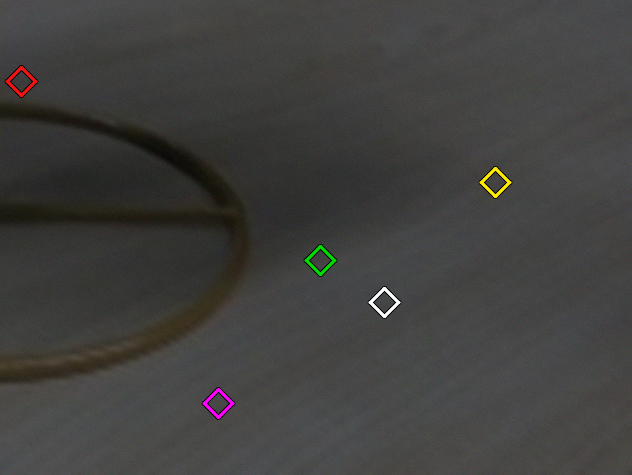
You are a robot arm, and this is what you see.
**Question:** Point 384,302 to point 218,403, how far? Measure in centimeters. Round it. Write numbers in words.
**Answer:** Seven centimetres

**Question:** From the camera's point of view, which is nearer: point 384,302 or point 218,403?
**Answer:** Point 218,403

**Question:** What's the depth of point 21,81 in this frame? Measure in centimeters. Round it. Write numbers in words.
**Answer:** Thirty-nine centimetres

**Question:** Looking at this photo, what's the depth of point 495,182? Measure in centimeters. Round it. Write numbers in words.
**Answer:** Thirty-eight centimetres

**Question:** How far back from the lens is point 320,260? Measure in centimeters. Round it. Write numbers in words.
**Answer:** Thirty-one centimetres

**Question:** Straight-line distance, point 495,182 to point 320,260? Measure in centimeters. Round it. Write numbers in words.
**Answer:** Nine centimetres

